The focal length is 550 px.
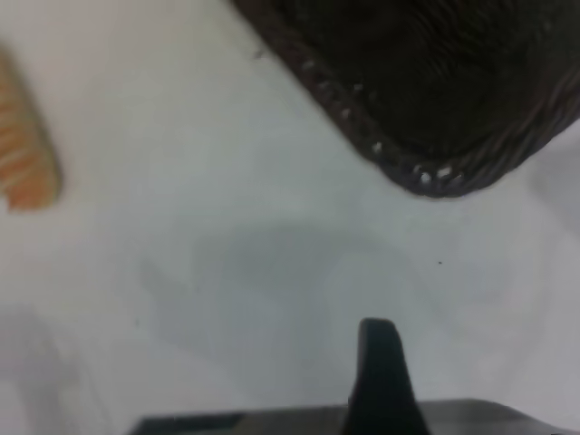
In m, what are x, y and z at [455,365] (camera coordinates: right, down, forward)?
(0.102, 0.086, 0.333)

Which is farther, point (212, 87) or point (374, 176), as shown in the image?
point (212, 87)

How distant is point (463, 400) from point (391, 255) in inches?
3.82

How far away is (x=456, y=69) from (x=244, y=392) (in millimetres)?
282

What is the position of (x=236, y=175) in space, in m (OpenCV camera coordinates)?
(-0.034, -0.033, 0.383)

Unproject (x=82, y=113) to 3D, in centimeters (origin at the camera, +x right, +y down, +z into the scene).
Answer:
(-16.2, -8.7, 44.7)

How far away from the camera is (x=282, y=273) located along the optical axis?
382mm

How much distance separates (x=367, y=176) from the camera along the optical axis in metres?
0.33

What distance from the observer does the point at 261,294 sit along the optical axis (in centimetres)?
39.6

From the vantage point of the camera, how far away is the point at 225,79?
1.215 feet

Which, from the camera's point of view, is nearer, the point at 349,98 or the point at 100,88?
the point at 349,98

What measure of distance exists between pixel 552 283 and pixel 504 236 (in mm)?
34

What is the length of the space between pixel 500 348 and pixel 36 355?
454mm

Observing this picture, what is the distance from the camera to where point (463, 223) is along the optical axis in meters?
0.31

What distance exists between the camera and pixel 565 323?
11.59 inches

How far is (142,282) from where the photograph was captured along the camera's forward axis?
458mm

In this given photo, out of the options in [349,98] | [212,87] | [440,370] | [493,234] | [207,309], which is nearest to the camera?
[349,98]

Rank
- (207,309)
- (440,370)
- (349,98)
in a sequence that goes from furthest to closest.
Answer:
(207,309) → (440,370) → (349,98)

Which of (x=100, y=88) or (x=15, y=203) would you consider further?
(x=15, y=203)

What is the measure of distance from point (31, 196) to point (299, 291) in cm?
26.6

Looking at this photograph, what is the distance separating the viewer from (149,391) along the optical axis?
48.7cm

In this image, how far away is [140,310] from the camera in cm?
46.8

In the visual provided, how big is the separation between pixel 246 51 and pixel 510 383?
0.26 meters
